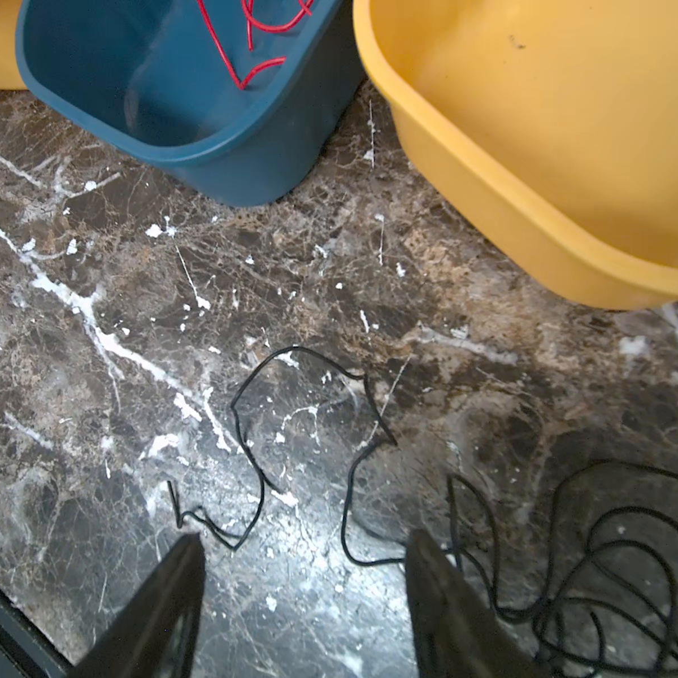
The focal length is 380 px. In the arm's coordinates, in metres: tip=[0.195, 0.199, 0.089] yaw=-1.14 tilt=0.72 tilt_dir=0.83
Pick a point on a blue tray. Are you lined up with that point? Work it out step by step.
Blue tray: at (121, 62)
Going straight down, the gripper lands at: (358, 491)
Offset right in the image: about -0.131 m
Offset up in the image: about 0.224 m
Image right, in the arm's axes = (cos(yaw), sin(yaw)) = (cos(-1.14), sin(-1.14)) = (0.418, -0.909)
Image up, in the arm's axes = (-sin(yaw), cos(yaw)) = (0.909, 0.418)
Move = offset right * image right + offset up * image up = -0.131 * (0.418, -0.909) + 0.224 * (0.909, 0.418) = (0.149, 0.213) m
Goal = tip + move = (0.195, 0.199) + (0.149, 0.213) = (0.344, 0.412) m
Distance to move = sqrt(0.149^2 + 0.213^2) = 0.260 m
Lined up (within 0.02 m)? 0.260 >= 0.02, so no
